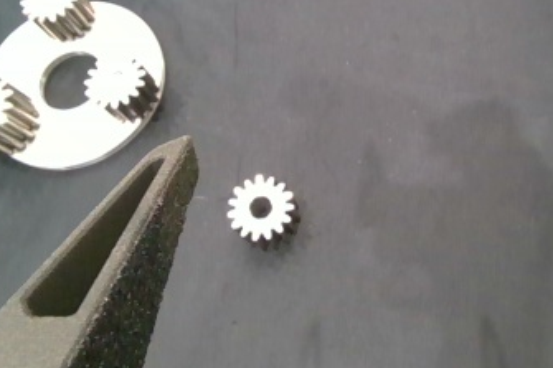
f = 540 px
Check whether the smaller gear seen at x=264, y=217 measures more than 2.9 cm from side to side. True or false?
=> True
